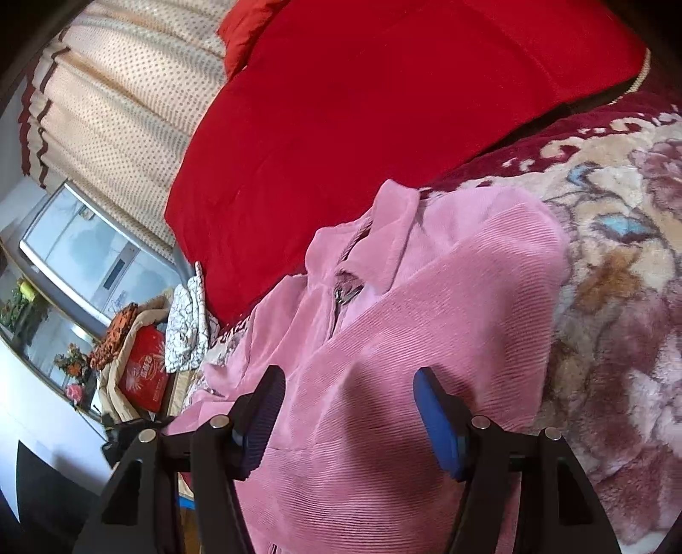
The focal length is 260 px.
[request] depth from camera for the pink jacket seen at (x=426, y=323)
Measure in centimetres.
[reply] ~13.0 cm
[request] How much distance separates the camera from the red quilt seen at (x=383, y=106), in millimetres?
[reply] ~309 mm
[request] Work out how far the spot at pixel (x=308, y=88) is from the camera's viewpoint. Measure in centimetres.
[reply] ~35.5 cm
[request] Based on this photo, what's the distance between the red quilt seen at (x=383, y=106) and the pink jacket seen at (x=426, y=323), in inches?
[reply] ~13.8 in
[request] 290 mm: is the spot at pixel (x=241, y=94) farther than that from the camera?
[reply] yes
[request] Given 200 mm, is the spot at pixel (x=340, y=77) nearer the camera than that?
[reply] no
